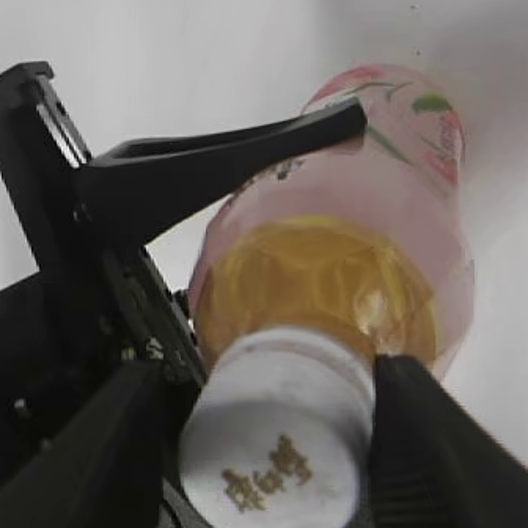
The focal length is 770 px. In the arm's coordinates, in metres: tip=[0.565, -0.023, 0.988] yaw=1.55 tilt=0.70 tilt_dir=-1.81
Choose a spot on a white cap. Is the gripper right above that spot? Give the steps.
White cap: at (275, 440)
Going straight down, the gripper lands at: (266, 417)
Offset right in the picture ≈ 0.007 m
Offset up in the picture ≈ 0.001 m
Picture right, in the arm's axes = (cos(yaw), sin(yaw)) = (cos(1.55), sin(1.55)) = (0.021, 1.000)
Picture up, in the arm's axes = (-sin(yaw), cos(yaw)) = (-1.000, 0.021)
Move = offset right × picture right + offset up × picture up = 0.007 × (0.021, 1.000) + 0.001 × (-1.000, 0.021) = (-0.001, 0.007) m
New position = tip + move = (0.565, -0.023) + (-0.001, 0.007) = (0.564, -0.016) m
Length of the move = √((-0.001)² + 0.007²) = 0.007 m
Lined up (within 0.02 m)? 0.007 < 0.02, so yes
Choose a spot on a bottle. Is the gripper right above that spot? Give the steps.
Bottle: at (335, 264)
Going straight down, the gripper lands at: (266, 417)
Offset right in the picture ≈ -0.007 m (measured parallel to the ground, though from here the point appears right of the landing spot)
Offset up in the picture ≈ 0.017 m
Picture right, in the arm's axes = (cos(yaw), sin(yaw)) = (cos(1.55), sin(1.55)) = (0.021, 1.000)
Picture up, in the arm's axes = (-sin(yaw), cos(yaw)) = (-1.000, 0.021)
Move = offset right × picture right + offset up × picture up = -0.007 × (0.021, 1.000) + 0.017 × (-1.000, 0.021) = (-0.017, -0.007) m
New position = tip + move = (0.565, -0.023) + (-0.017, -0.007) = (0.548, -0.030) m
Length of the move = √((-0.017)² + (-0.007)²) = 0.018 m
Lined up (within 0.02 m)? 0.018 < 0.02, so yes
